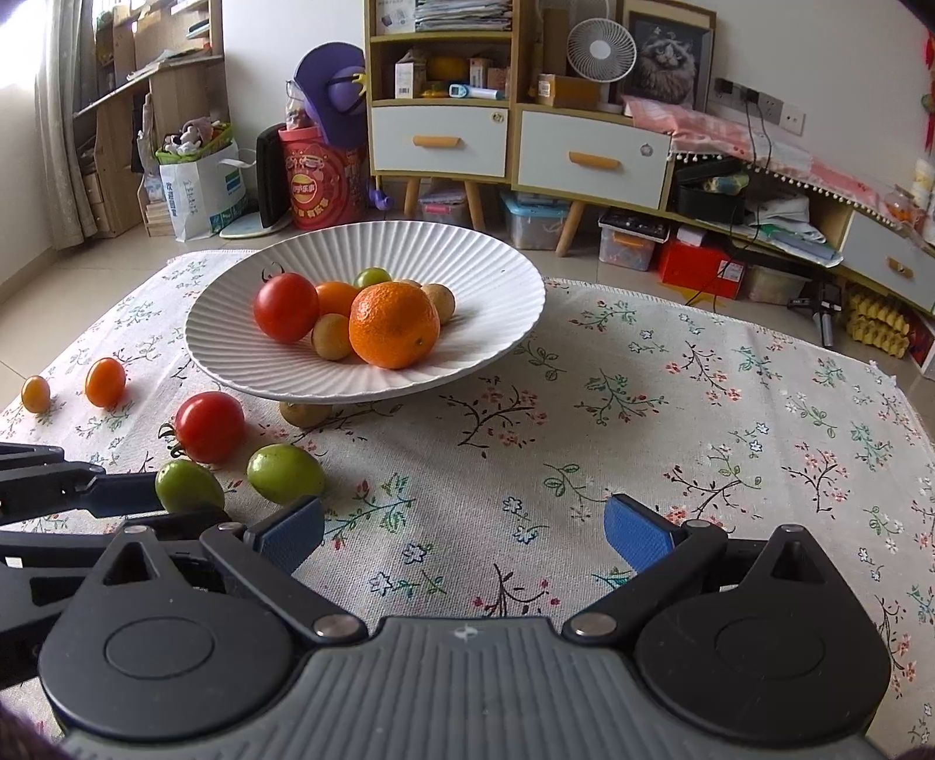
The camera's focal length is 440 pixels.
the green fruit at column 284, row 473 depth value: 15.9cm
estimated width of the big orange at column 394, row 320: 4.0cm
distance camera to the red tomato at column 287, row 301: 20.9cm
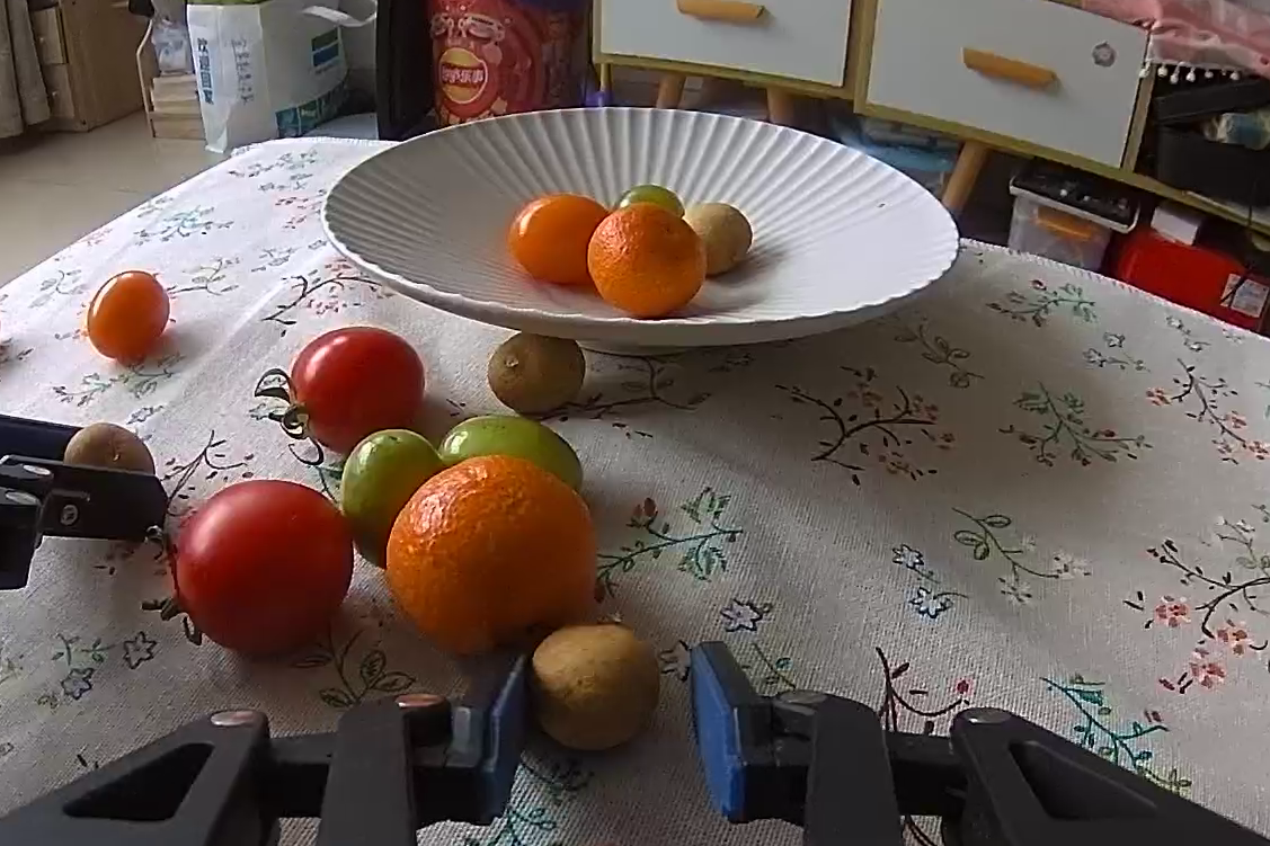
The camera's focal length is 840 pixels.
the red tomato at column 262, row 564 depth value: 15.3cm
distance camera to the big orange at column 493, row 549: 14.6cm
